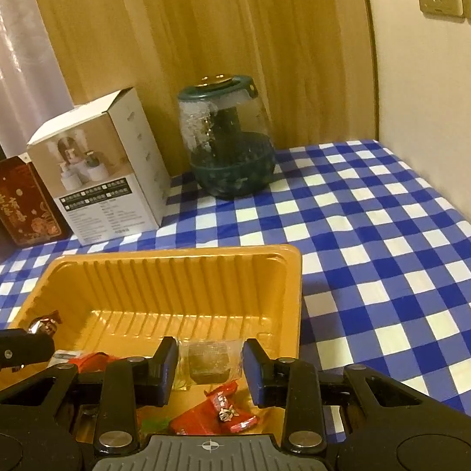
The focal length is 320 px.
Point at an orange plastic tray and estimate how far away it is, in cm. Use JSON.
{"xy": [118, 301], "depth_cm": 34.7}
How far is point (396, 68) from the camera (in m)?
0.373
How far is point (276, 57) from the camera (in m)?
0.424
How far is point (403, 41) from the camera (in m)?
0.320
